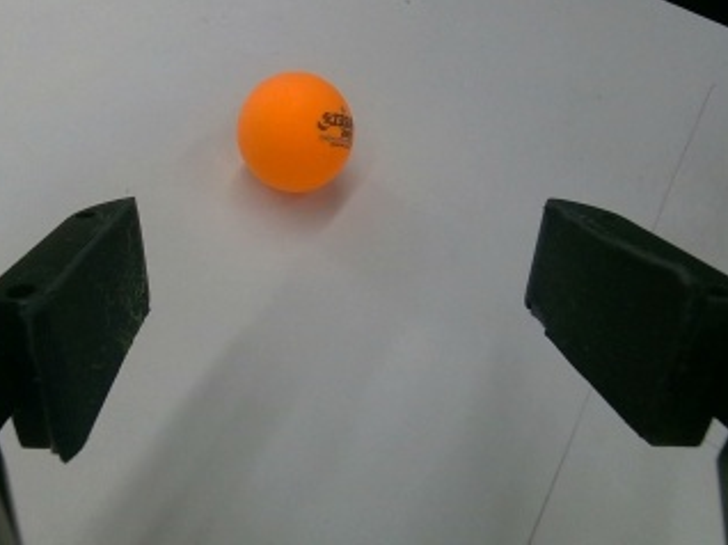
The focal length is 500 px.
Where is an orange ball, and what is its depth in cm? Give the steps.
Location: (294, 131)
Edges: (295, 72), (295, 191)
Size in the image = 191 - 72 = 119 px
Actual size ≈ 3.8 cm
Depth = focal length × actual size / size in the image = 500 × 3.8 / 119 = 16.0 cm
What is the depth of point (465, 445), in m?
0.145
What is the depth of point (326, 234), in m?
0.176
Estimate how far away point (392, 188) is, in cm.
19.0
